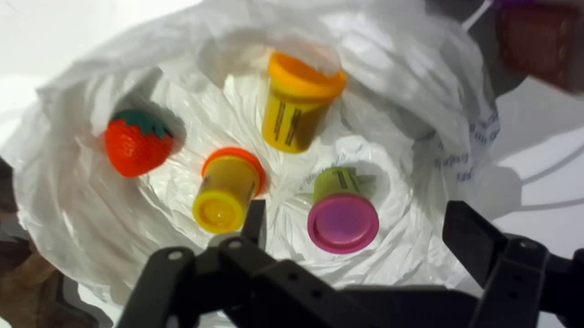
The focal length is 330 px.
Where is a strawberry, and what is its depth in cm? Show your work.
Location: (137, 148)
Opposite edges: (108, 158), (163, 123)
Span in pixels = √((163 - 108)² + (158 - 123)²) = 65 px
Physical span ≈ 4.5 cm
Distance = focal length × physical span / span in pixels = 330 × 4.5 / 65 = 22.8 cm
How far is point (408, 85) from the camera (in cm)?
20.0
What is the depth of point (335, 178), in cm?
25.2
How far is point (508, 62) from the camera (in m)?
0.22
